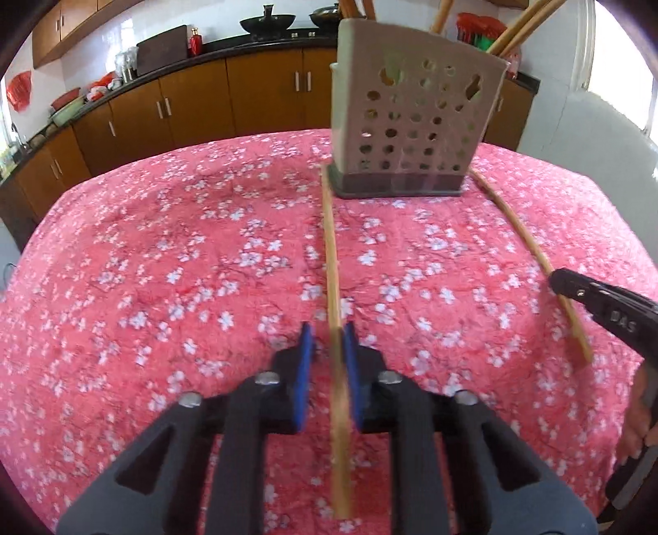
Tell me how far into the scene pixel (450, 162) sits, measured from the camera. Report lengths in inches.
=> 7.3 inches
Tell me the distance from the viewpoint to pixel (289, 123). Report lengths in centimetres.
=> 117.1 centimetres
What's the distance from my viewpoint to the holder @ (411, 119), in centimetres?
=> 15.2 centimetres
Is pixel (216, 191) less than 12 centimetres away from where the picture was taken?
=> no
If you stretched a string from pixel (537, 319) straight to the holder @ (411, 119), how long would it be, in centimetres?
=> 16.9 centimetres
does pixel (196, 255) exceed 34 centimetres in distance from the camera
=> no
